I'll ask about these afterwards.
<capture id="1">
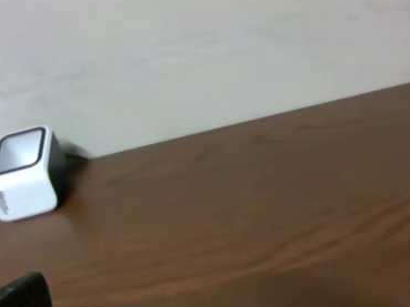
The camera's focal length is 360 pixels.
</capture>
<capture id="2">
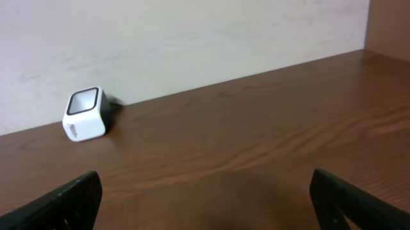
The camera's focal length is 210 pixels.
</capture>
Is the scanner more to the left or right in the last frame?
Left
